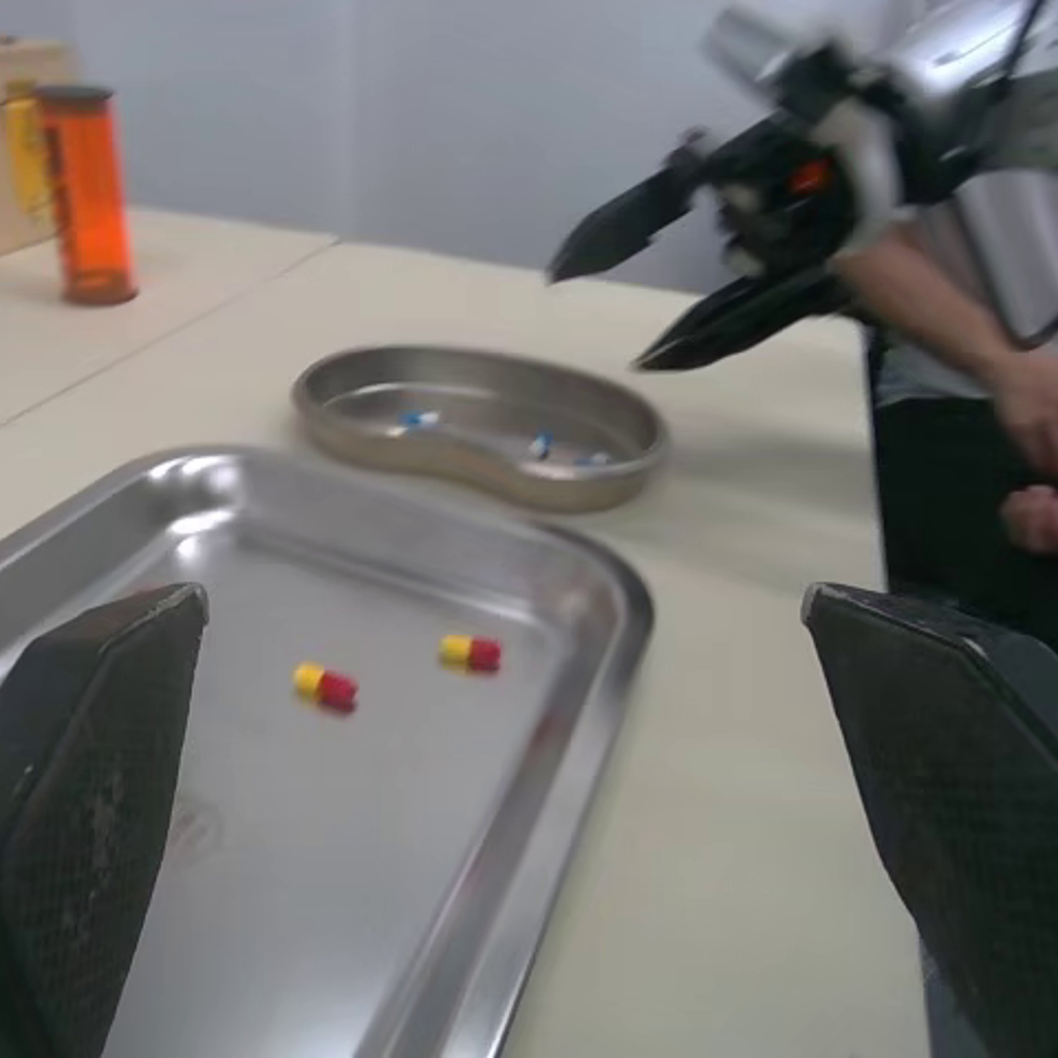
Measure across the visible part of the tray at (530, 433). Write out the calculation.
Physical size: about 17.4 cm
Opposite edges: (303, 376), (660, 466)
Size in pixels = sqrt((660 - 303)^2 + (466 - 376)^2) = 368 px
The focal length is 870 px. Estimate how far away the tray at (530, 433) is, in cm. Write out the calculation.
Depth = focal length * physical size / size in pixels = 870 * 17.4 / 368 = 41.1 cm
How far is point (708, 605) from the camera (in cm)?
32.3
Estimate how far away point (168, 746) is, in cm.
8.6
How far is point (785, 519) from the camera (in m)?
0.376
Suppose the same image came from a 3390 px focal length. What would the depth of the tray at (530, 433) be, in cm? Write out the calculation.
Depth = focal length * physical size / size in pixels = 3390 * 17.4 / 368 = 160.3 cm
